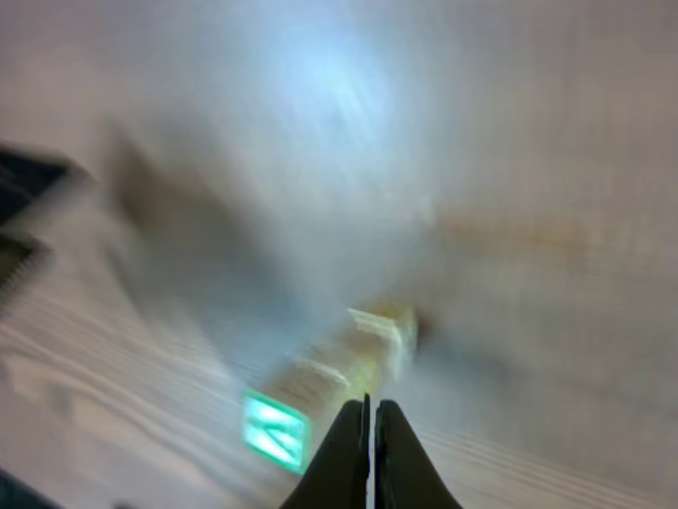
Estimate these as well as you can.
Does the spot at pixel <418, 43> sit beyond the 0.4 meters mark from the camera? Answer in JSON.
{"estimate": false}

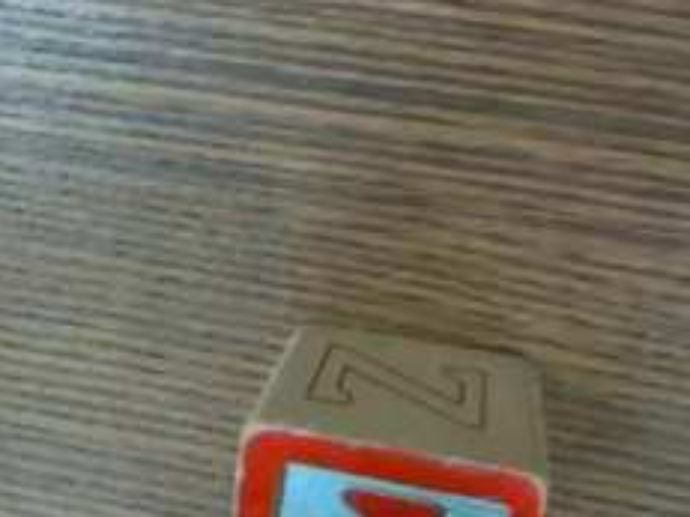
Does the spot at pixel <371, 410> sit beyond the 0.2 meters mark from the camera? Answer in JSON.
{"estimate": false}

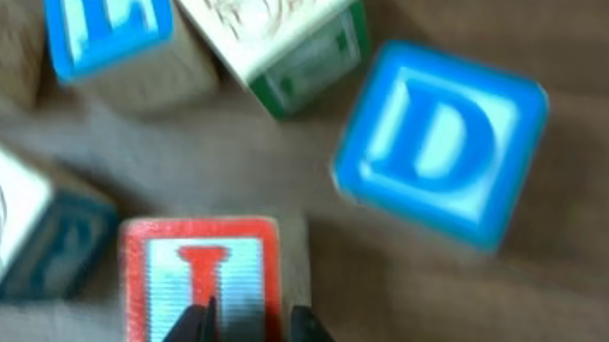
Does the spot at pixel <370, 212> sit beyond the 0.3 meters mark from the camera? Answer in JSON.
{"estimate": false}

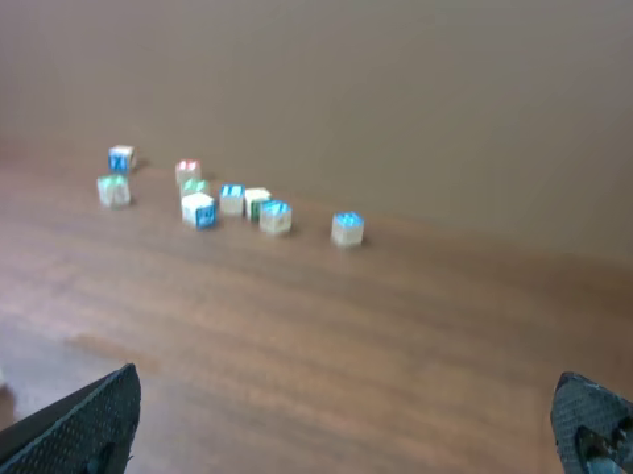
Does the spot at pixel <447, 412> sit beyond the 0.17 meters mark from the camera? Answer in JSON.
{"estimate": true}

